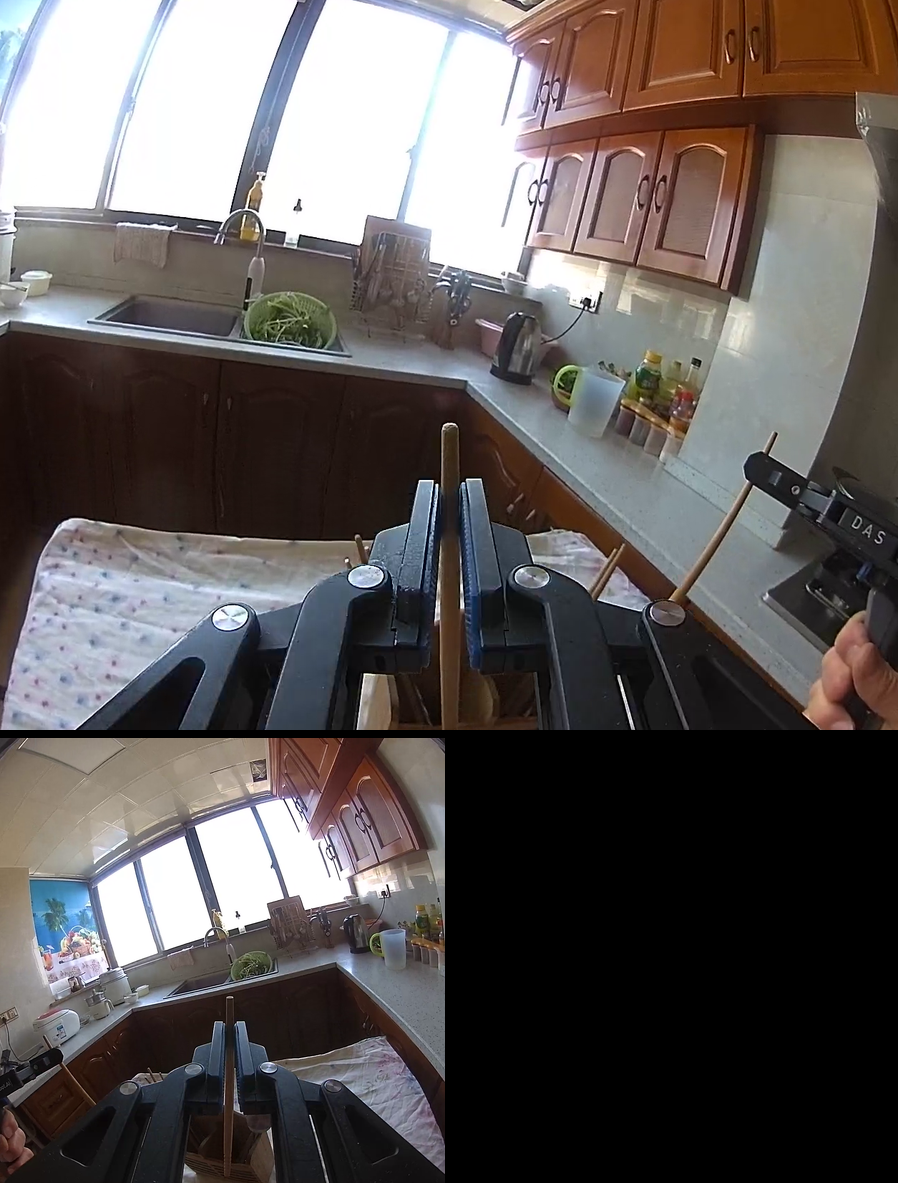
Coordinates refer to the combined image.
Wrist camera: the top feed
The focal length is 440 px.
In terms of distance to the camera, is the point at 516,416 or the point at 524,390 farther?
the point at 524,390

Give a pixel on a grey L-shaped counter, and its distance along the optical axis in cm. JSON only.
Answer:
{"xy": [609, 476], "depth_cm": 87.2}

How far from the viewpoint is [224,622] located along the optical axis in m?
0.059

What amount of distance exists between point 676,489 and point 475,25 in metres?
2.059

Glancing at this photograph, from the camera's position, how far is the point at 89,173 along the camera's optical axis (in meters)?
1.261

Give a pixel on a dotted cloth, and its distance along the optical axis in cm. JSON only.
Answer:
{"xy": [130, 598], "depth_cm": 33.1}

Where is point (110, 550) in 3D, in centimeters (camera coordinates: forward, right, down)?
(37.1, -39.8, 21.4)

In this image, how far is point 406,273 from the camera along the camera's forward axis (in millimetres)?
1556

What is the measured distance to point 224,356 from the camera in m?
1.050

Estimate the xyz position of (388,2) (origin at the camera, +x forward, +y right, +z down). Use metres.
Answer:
(1.467, -0.260, -1.619)

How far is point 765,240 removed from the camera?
0.789 meters

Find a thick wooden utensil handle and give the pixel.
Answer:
(449, 598)

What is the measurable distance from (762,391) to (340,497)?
119.6 cm

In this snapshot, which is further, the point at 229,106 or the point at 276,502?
the point at 229,106

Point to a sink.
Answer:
(173, 319)

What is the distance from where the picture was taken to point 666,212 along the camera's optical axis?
102.1 centimetres

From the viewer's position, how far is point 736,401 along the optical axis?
83.4cm

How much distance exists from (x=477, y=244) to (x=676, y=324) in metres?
1.025

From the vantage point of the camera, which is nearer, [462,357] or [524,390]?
[524,390]

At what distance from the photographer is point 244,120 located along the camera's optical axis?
1.486 metres

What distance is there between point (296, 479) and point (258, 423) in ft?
0.702
